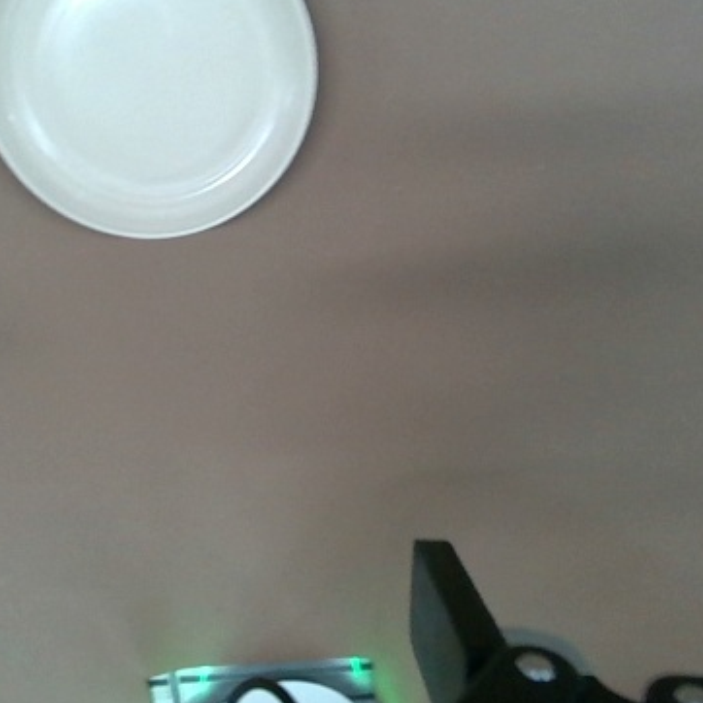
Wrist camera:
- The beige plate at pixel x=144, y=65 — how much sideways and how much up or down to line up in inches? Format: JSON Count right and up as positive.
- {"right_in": -1.9, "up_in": 6.2}
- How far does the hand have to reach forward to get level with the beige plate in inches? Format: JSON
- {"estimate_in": 12.3}
